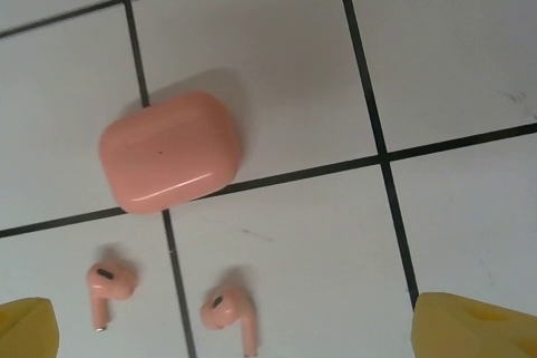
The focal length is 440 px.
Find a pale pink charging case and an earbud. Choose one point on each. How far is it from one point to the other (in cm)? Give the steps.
Pale pink charging case: at (173, 152), depth ≈ 18.3 cm
Earbud: at (227, 307), depth ≈ 18.4 cm
Difference in the image plane ≈ 6.9 cm
Depth difference = 18.4 − 18.3 = 0.1 cm
Straight-line distance = √(difference in the image plane² + depth difference²) = √(6.9² + 0.1²) = 6.9 cm
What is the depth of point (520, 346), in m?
0.07
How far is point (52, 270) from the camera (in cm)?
21.3
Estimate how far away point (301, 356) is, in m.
0.19
